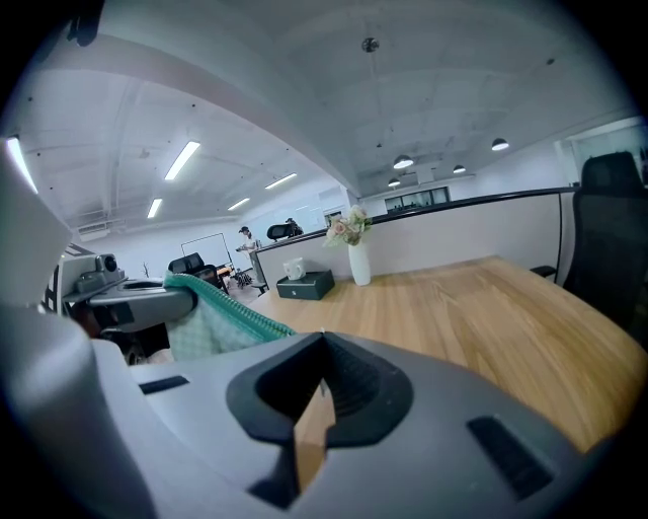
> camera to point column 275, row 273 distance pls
87.5 centimeters
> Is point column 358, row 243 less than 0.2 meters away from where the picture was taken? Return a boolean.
False
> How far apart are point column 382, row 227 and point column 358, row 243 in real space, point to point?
13.3 centimeters
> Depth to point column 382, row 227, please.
61.6 centimeters
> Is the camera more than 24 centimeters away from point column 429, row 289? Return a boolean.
True
